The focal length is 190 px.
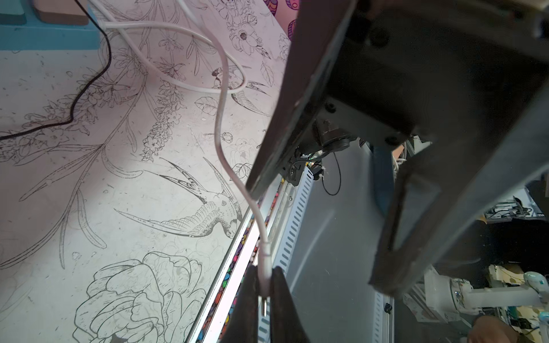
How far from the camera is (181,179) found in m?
0.280

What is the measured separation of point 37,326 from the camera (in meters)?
0.172

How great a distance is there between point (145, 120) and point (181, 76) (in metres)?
0.096

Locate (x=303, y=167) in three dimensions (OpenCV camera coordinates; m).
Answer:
(0.089, -0.001, 0.449)

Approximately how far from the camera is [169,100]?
0.967 feet

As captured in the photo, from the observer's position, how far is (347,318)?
1.445 feet

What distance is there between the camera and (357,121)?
0.114 meters

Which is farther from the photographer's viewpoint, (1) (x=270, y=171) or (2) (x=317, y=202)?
(2) (x=317, y=202)

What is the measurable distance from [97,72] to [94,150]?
98 mm

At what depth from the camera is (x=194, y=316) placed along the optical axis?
0.252m

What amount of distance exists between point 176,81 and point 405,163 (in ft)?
1.046

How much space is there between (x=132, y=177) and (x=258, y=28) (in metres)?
0.438

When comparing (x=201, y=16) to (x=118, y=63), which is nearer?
(x=118, y=63)

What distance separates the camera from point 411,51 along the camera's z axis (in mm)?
74

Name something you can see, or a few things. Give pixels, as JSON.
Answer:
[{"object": "thin white charging cable", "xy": [218, 118]}]

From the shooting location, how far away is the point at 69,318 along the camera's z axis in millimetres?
185

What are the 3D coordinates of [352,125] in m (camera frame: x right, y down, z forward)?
(0.054, -0.025, 0.119)

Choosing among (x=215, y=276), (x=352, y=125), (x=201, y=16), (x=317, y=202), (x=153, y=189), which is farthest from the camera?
(x=317, y=202)
